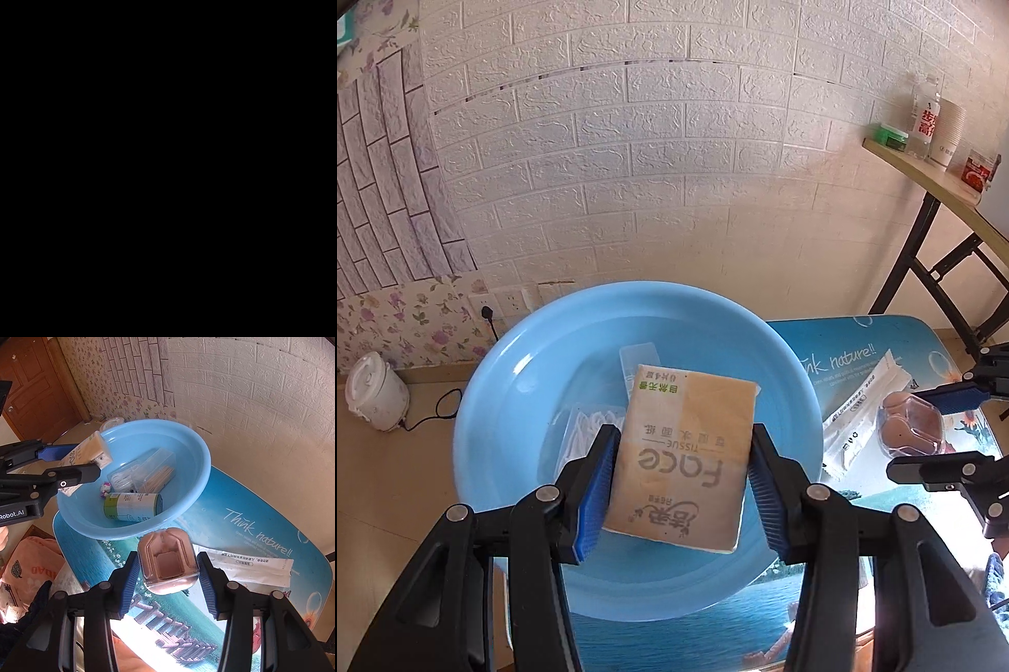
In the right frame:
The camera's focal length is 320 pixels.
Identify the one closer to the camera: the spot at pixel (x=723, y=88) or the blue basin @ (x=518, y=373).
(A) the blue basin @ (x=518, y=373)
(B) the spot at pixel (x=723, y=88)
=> A
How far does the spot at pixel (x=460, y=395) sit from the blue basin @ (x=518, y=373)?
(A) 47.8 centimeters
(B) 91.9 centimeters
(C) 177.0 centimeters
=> B
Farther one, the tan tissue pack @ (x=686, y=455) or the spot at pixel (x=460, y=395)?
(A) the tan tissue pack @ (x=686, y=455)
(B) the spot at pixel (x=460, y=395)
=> B
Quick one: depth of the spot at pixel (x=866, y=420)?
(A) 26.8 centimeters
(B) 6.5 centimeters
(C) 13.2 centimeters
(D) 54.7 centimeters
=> A
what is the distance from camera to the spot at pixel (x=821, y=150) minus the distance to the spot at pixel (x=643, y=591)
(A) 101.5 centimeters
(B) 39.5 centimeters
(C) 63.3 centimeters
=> B
